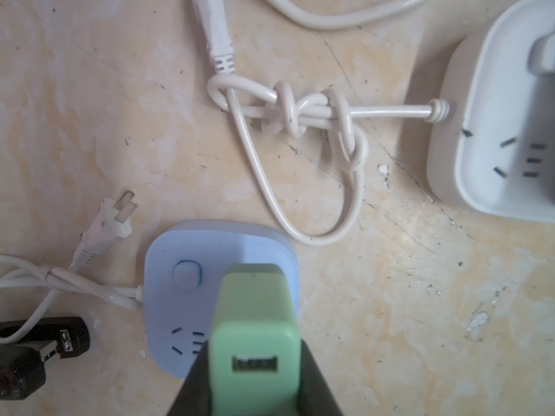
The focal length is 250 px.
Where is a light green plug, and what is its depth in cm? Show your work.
Position in the image: (255, 331)
Edge pixels: (208, 349), (301, 349)
Size in the image = 301 - 208 = 93 px
Actual size ≈ 2.5 cm
Depth = focal length * actual size / size in the image = 250 * 2.5 / 93 = 6.7 cm
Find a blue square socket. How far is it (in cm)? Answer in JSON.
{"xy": [188, 301], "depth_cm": 15.4}
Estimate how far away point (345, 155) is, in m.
0.146
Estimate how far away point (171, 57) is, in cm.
15.8
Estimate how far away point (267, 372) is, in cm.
6.7
